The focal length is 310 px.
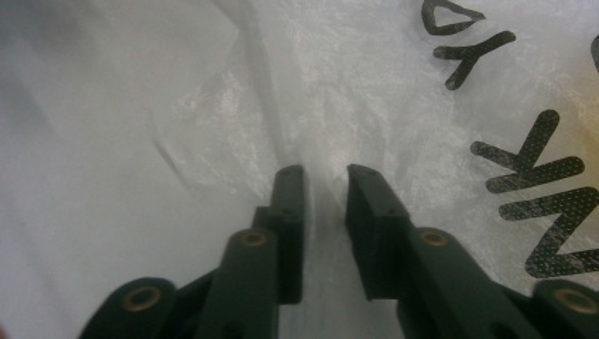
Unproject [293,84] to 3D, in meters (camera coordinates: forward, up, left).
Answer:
(0.133, 0.037, 0.003)

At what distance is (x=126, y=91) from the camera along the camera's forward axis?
13.8 centimetres

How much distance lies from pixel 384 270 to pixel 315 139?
4.8 centimetres

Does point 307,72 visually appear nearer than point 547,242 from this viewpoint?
No

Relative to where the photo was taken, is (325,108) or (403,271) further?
(325,108)

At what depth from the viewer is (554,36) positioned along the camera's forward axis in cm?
13.2

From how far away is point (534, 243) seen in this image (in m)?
0.089

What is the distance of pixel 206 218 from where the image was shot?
0.384 feet

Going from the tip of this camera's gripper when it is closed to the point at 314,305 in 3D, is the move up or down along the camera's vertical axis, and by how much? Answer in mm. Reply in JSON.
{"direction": "down", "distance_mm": 33}

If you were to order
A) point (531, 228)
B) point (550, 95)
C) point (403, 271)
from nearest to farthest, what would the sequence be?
1. point (403, 271)
2. point (531, 228)
3. point (550, 95)

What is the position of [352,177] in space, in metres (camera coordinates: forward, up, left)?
(0.089, -0.002, -0.015)

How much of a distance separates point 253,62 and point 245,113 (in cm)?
2.6

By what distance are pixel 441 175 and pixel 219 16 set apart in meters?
0.125

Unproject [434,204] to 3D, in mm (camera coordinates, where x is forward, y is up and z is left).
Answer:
(94, -11, -42)

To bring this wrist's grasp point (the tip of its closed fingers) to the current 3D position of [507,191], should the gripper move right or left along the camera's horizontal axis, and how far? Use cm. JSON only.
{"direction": "right", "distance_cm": 5.5}

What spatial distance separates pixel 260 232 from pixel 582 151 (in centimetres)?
12.7

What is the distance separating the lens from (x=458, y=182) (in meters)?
0.095

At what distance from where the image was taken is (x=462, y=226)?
3.62 inches

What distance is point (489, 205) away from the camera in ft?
0.305

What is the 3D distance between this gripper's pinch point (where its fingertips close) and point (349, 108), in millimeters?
35

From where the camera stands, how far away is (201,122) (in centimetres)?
13.0

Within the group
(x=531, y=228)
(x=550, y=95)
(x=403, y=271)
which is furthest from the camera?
(x=550, y=95)

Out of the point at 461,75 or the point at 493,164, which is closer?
the point at 493,164

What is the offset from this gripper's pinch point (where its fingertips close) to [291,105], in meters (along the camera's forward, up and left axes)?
(0.015, 0.033, 0.012)

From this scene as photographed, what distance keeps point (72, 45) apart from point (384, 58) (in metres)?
0.149

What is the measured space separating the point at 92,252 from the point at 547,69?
0.648ft

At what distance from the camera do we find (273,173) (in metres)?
0.099
